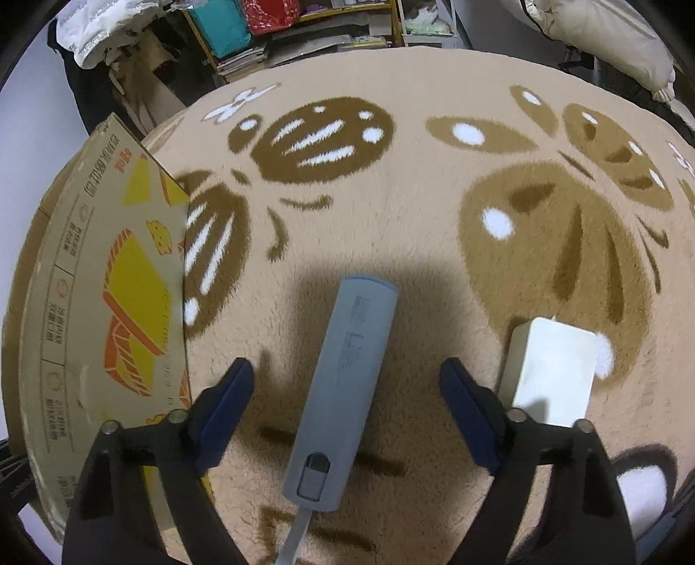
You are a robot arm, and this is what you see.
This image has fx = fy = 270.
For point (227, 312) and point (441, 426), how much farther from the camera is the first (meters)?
0.042
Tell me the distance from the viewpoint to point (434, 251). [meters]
0.139
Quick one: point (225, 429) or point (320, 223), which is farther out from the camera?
point (320, 223)
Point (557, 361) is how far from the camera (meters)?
0.088
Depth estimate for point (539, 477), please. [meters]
0.082
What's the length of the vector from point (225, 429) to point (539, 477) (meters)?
0.147
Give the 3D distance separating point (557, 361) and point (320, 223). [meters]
0.149
